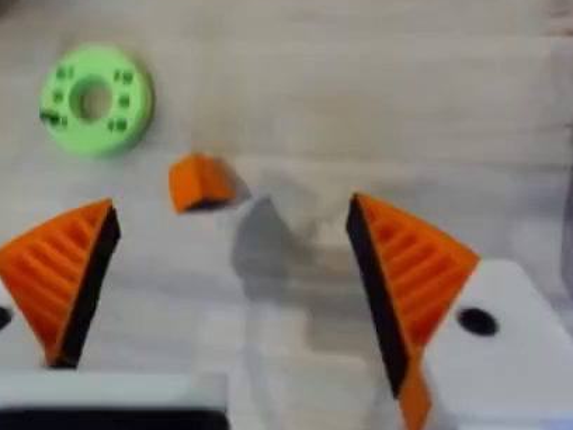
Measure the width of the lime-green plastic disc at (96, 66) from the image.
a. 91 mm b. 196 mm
a. 91 mm
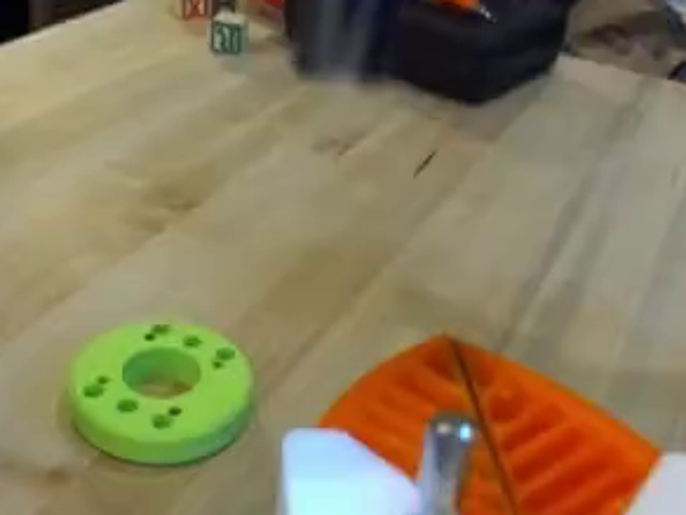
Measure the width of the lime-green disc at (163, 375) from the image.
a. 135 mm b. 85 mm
b. 85 mm
